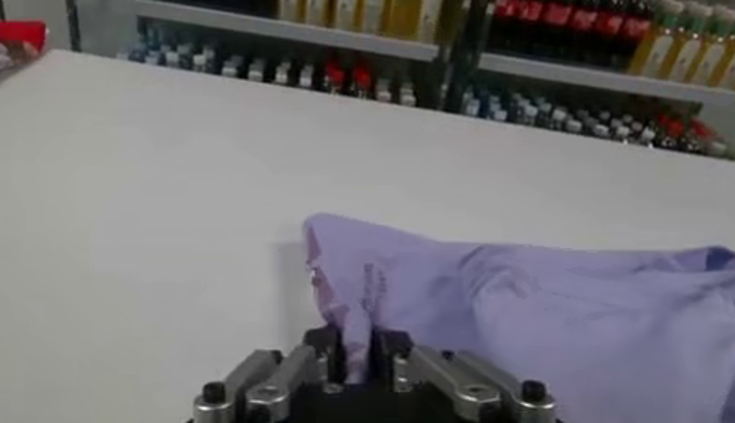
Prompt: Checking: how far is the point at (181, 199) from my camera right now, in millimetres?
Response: 330 millimetres

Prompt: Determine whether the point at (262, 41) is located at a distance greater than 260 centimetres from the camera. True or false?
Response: False

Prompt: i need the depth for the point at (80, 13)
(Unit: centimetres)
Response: 117.5 centimetres

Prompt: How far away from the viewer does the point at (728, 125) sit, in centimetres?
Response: 170.7 centimetres

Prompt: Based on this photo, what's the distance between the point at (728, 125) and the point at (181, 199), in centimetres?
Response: 192.9 centimetres

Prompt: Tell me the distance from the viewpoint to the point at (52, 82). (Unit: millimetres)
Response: 453 millimetres

